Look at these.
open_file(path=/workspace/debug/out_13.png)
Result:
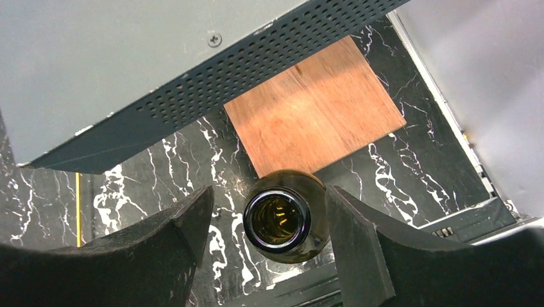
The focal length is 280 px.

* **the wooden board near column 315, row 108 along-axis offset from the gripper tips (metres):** 0.234
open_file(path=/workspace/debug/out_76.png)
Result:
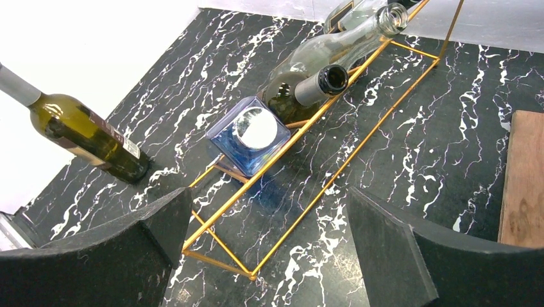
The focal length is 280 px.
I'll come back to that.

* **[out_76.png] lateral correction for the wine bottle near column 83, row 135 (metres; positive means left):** +0.288
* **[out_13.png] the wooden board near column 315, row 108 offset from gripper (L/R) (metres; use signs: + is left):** -0.074
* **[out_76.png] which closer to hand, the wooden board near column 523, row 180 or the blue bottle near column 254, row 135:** blue bottle
